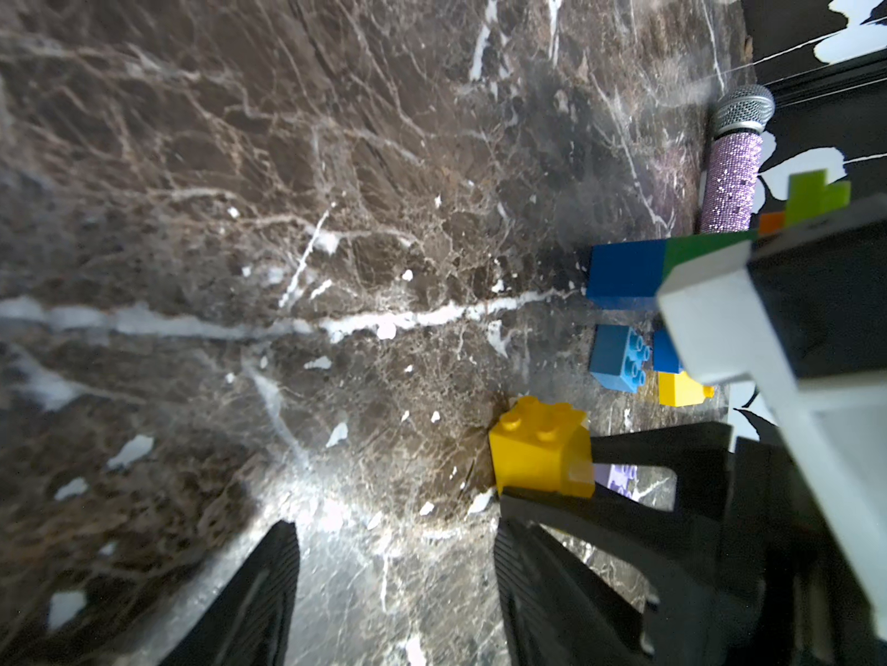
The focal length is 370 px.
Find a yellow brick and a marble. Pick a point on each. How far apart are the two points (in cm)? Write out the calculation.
Yellow brick: pixel (539, 438), depth ≈ 15.4 cm
Marble: pixel (187, 197), depth ≈ 8.9 cm
Gap in the image plane ≈ 13.2 cm
Depth gap = 15.4 - 8.9 = 6.5 cm
Total distance = √(gap in the image plane² + depth gap²) = √(13.2² + 6.5²) = 14.7 cm
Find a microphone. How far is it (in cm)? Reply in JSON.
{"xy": [742, 116], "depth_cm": 38.9}
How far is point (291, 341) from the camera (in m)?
0.107
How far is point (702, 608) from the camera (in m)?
0.106
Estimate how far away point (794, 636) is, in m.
0.099
